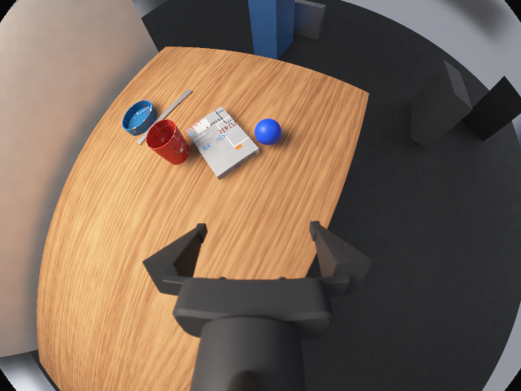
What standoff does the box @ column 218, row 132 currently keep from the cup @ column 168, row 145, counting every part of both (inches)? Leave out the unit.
0.5
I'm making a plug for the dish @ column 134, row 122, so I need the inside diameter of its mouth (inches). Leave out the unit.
3.9
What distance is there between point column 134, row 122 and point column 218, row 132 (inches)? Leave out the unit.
11.4
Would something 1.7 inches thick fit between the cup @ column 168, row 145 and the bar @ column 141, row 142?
yes
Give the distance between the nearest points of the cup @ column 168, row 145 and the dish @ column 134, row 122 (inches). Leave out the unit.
4.4
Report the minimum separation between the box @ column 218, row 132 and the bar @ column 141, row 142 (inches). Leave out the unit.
4.1
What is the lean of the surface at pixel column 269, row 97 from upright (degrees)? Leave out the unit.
90
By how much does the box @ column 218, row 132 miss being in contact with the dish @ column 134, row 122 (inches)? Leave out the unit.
5.2
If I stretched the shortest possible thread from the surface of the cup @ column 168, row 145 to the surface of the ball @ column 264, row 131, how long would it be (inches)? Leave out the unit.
5.9
